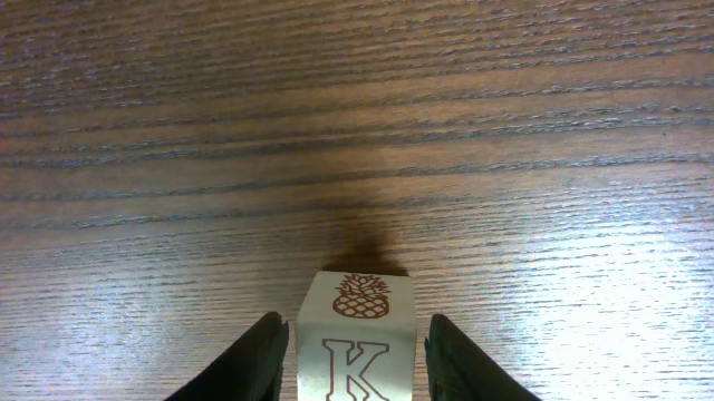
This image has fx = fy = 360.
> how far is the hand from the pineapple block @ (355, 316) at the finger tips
Looks like 0.6 cm.
